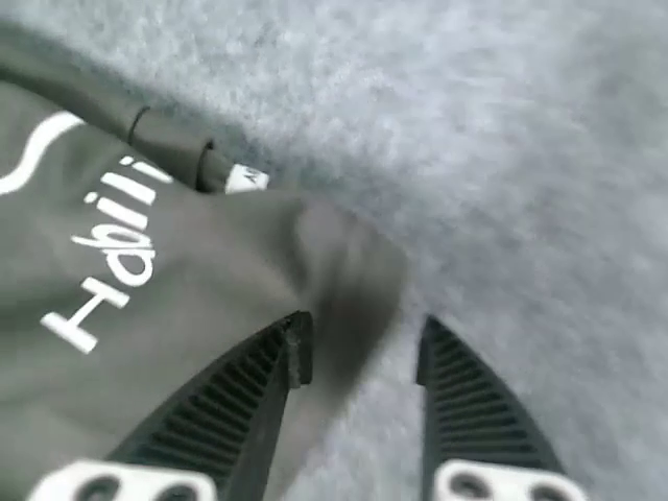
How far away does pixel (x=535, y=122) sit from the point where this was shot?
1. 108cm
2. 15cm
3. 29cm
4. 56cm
2
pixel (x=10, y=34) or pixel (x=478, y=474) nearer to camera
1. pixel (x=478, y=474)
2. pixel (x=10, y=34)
1
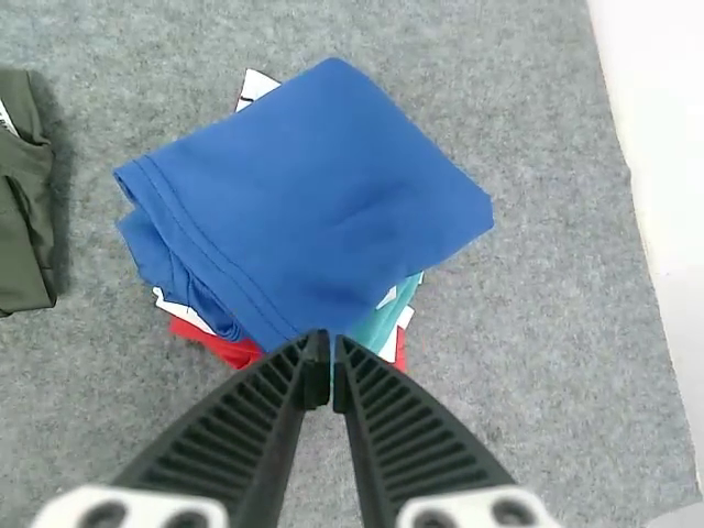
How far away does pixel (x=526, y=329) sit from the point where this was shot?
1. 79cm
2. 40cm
2
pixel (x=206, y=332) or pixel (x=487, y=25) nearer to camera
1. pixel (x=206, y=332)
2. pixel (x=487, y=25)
1
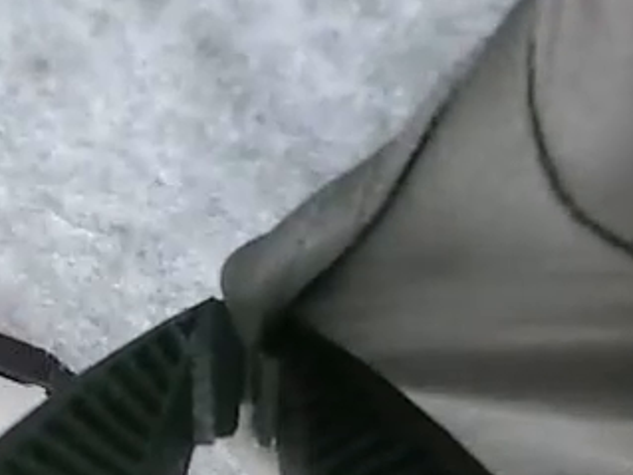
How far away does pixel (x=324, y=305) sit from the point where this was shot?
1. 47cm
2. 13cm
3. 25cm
2
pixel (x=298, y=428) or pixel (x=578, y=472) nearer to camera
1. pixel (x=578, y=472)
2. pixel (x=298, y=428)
2
